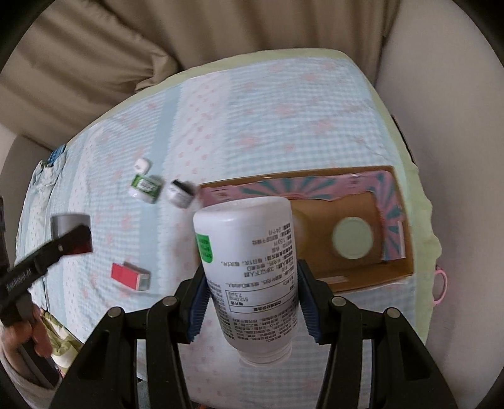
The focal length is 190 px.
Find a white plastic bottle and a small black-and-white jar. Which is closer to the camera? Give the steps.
White plastic bottle: at (248, 267), depth ≈ 7.7 cm
Small black-and-white jar: at (180, 193), depth ≈ 37.4 cm
Comparison: 7.7 < 37.4
Answer: white plastic bottle
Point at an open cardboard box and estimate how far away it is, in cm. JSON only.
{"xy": [393, 261], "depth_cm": 23.8}
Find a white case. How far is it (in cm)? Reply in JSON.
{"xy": [142, 165], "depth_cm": 45.8}
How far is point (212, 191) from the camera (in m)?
0.302
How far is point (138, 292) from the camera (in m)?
0.380
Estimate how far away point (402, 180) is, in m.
0.299
